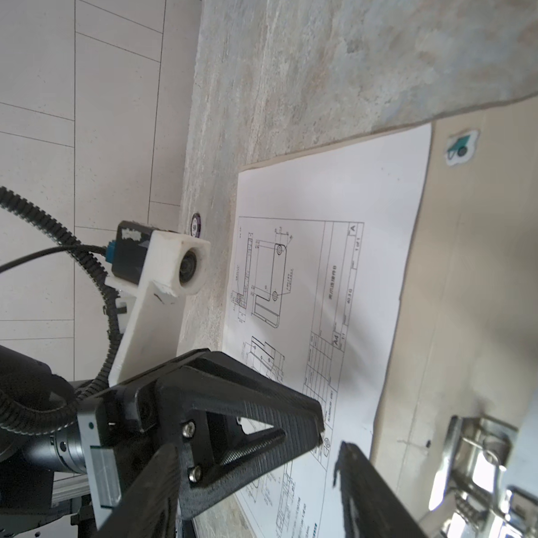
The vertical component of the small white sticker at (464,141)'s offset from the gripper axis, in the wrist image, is 8 centimetres up.
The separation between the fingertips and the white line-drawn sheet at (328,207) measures 15 centimetres.
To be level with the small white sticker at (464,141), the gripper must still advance 8 centimetres.
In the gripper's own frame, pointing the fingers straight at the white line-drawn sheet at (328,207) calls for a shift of 5 centimetres right and 4 centimetres up.
